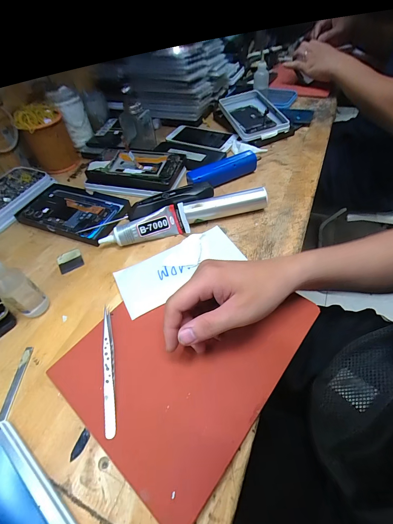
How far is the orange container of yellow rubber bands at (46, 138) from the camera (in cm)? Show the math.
Opposite edges: (28, 104), (67, 172)
Physical span across the view ≈ 15.9 cm
Span in the image = √((67 - 28)² + (172 - 104)²) = 78 px
Focal length ≈ 260 px
Distance = focal length × physical span / span in the image = 260 × 15.9 / 78 = 53.0 cm
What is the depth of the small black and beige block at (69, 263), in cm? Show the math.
Opposite edges: (58, 266), (82, 256)
Physical span across the view ≈ 3.9 cm
Span in the image = √((82 - 58)² + (266 - 256)²) = 26 px
Distance = focal length × physical span / span in the image = 260 × 3.9 / 26 = 39.0 cm
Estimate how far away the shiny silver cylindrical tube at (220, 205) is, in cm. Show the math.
Opposite edges: (184, 214), (267, 196)
Physical span across the view ≈ 13.4 cm
Span in the image = √((267 - 184)² + (214 - 196)²) = 85 px
Distance = focal length × physical span / span in the image = 260 × 13.4 / 85 = 41.0 cm
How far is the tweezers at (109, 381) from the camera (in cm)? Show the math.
Opposite edges: (106, 307), (109, 440)
Physical span across the view ≈ 14.3 cm
Span in the image = √((109 - 106)² + (440 - 307)²) = 133 px
Distance = focal length × physical span / span in the image = 260 × 14.3 / 133 = 28.0 cm
